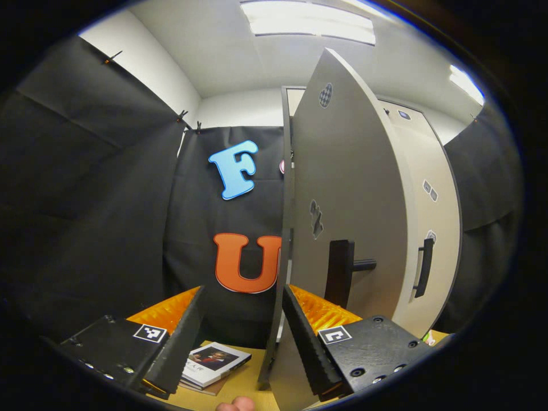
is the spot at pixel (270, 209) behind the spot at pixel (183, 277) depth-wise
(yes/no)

Yes

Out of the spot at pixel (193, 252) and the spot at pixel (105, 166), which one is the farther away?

The spot at pixel (193, 252)

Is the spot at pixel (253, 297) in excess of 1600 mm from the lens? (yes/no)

No

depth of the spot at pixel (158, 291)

Roughly 536 mm

